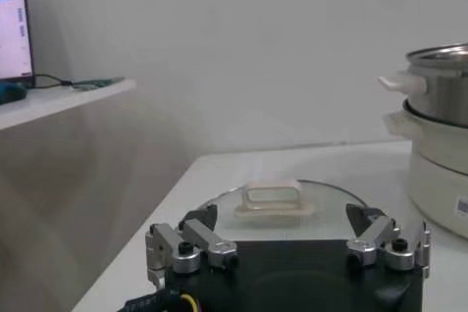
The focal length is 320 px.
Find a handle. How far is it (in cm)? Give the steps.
Position in the image: (405, 82)
Endpoints: (380, 83), (426, 83)
Size in the image = 426 − 380 = 46 px
Real size ≈ 5.8 cm
Depth = focal length × real size / size in the image = 320 × 5.8 / 46 = 40.3 cm
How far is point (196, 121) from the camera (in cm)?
81.1
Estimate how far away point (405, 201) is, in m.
0.502
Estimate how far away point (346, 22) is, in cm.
70.0
